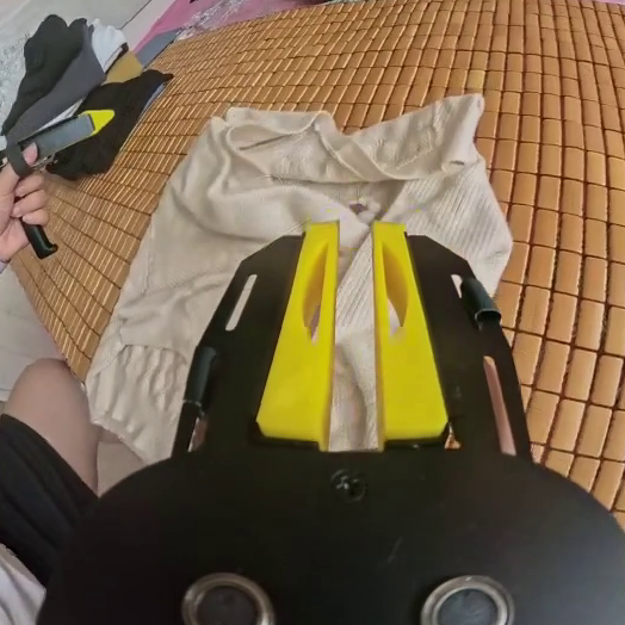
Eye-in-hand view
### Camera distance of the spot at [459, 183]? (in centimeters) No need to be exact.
27

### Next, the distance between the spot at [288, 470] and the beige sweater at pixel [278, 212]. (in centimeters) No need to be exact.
33

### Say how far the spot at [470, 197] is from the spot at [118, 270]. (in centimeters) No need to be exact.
49

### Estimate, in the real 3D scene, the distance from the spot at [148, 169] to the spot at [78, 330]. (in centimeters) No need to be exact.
30

